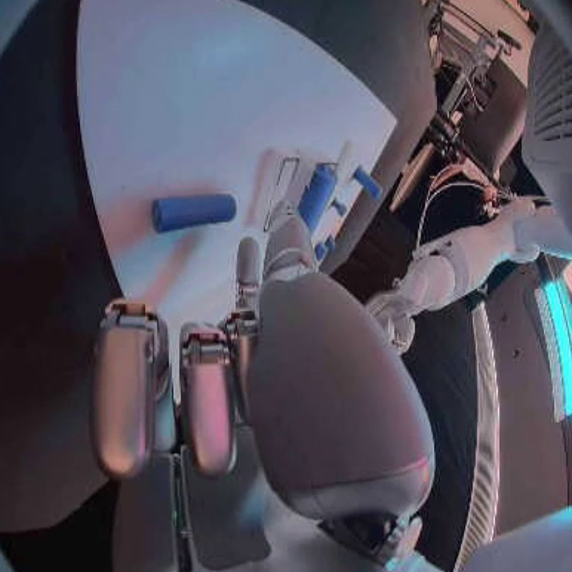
Compute the depth of the spot at column 449, row 409 in camera coordinates. Use a full sentence.
=> The spot at column 449, row 409 is at a depth of 102 centimetres.
The spot at column 451, row 397 is how far from the camera? Use a full sentence.
=> Measured from the camera, the spot at column 451, row 397 is 107 centimetres away.
Where along the depth axis is the spot at column 455, row 381, counting from the camera? Use a full sentence.
=> The spot at column 455, row 381 sits 114 centimetres from the camera.
Which is closest to the camera between the spot at column 457, row 279 and the spot at column 255, row 220? Use a full sentence.
=> Of the spot at column 457, row 279 and the spot at column 255, row 220, the one in front from the camera's view is the spot at column 255, row 220.
Is the separation between the spot at column 430, row 323 and the camera under 70 centimetres?
=> no
How far away from the viewer does the spot at column 436, row 377 sit? Use a full sentence.
=> As far as I can tell, the spot at column 436, row 377 is 113 centimetres from the camera.
